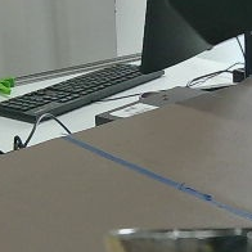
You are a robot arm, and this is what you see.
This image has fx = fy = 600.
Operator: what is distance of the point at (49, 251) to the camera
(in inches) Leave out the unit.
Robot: 20.8
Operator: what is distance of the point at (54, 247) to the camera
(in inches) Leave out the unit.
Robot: 21.0
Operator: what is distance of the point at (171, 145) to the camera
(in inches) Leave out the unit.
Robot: 29.9
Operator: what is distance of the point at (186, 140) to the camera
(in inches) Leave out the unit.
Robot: 30.4
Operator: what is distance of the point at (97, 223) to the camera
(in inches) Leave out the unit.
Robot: 22.5
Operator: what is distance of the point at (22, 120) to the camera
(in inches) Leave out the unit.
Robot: 47.6
